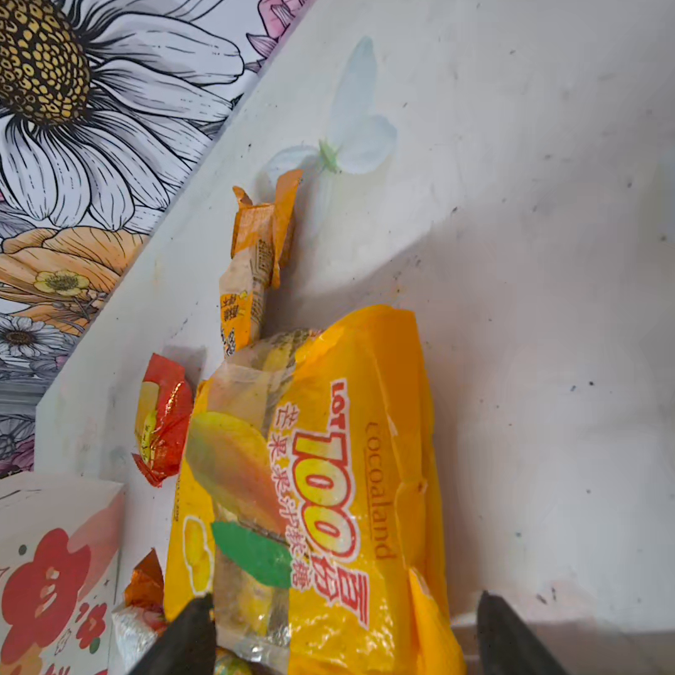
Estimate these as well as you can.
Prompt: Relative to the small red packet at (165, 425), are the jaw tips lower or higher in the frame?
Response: lower

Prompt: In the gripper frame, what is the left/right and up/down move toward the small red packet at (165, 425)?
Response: 138 mm left, then 93 mm down

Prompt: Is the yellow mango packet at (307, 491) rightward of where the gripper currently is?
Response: no

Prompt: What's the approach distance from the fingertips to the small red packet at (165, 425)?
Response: 225 mm

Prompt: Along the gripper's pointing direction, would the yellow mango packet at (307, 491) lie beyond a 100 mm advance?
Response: no

